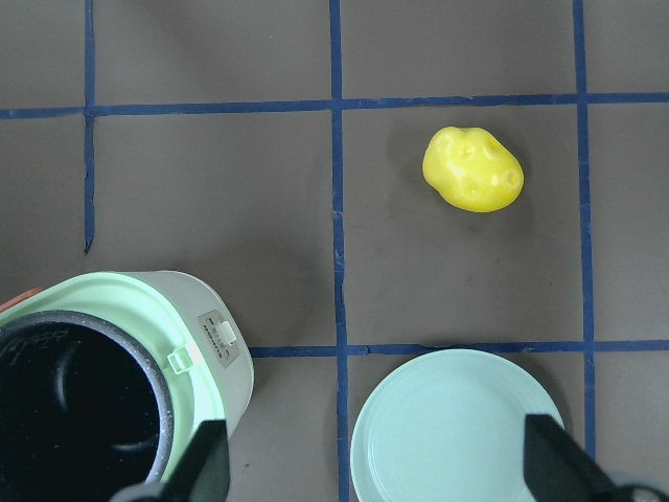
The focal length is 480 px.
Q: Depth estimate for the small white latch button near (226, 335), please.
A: 394 mm.
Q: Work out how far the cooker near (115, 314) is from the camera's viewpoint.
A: 313 mm.
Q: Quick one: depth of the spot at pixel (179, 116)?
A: 480 mm.
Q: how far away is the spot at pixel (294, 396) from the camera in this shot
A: 476 mm.
